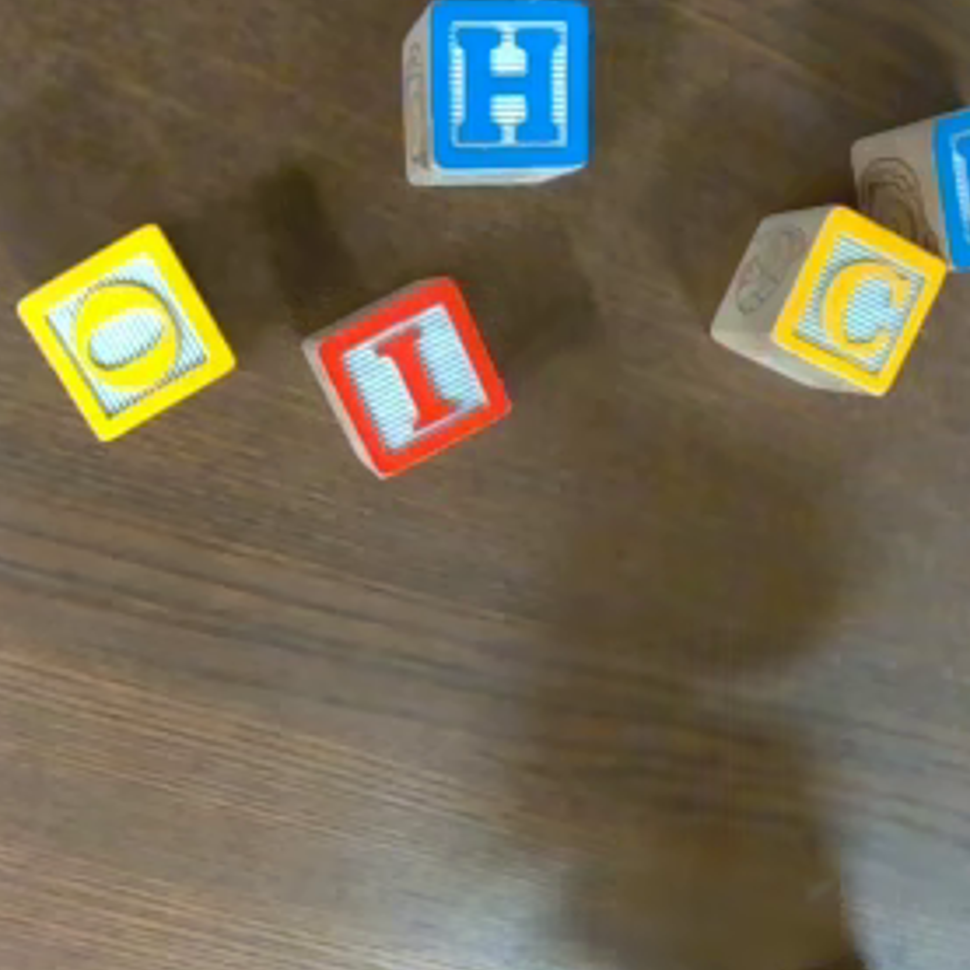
- Given a maximum jaw aperture of 61 millimetres, is the adjacent red-lettered cube at pixel (404, 365) too wide to be grasped between the jaws? (yes/no)
- no
- Image-space vertical direction needed to move the blue-lettered cube at pixel (499, 57) onto the adjacent red-lettered cube at pixel (404, 365): up or down?
- down
